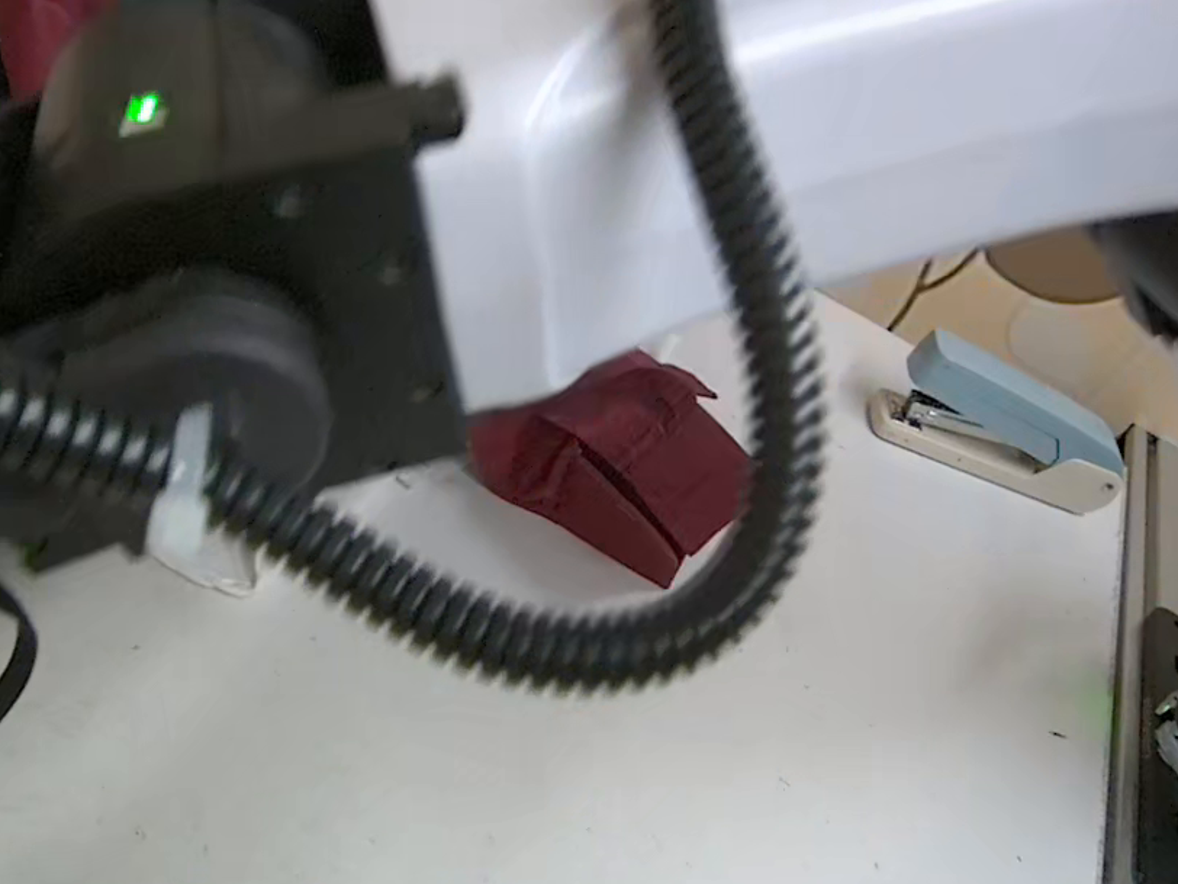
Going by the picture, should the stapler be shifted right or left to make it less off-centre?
left
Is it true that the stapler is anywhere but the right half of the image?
no
